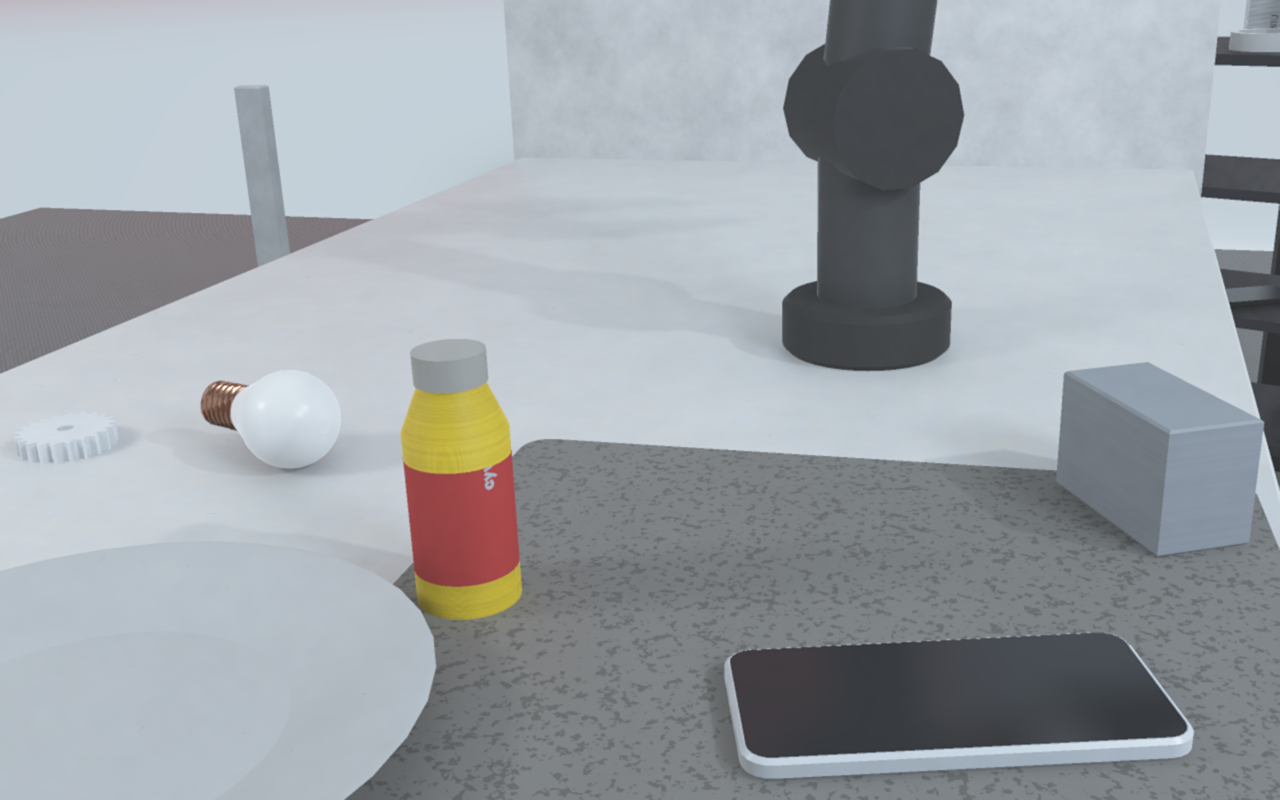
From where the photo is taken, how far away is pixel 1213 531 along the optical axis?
0.58 metres

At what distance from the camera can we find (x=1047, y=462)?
2.238ft

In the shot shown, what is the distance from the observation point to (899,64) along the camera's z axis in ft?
2.54

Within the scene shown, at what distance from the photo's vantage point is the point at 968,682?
47.2cm

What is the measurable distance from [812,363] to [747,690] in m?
0.40

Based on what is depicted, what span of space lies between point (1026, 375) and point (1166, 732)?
398 millimetres

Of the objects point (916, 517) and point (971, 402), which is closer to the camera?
point (916, 517)

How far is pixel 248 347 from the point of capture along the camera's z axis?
0.93 m

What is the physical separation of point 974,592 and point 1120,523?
9.4cm

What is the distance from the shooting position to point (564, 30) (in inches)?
62.99

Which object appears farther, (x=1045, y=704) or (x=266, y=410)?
(x=266, y=410)

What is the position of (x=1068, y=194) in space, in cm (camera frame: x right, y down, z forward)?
(42.5, -20.4, 132.6)

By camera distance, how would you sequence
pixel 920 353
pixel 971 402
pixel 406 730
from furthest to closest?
pixel 920 353 → pixel 971 402 → pixel 406 730

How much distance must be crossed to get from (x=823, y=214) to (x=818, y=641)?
1.262 feet

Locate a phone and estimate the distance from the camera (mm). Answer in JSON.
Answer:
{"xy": [949, 706], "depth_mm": 458}

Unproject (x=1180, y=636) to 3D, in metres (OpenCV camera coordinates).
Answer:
(0.207, 0.091, 0.512)

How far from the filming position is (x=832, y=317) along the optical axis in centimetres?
82.6

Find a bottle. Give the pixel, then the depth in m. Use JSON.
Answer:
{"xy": [459, 484], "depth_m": 0.526}

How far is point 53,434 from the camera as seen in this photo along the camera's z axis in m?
0.74
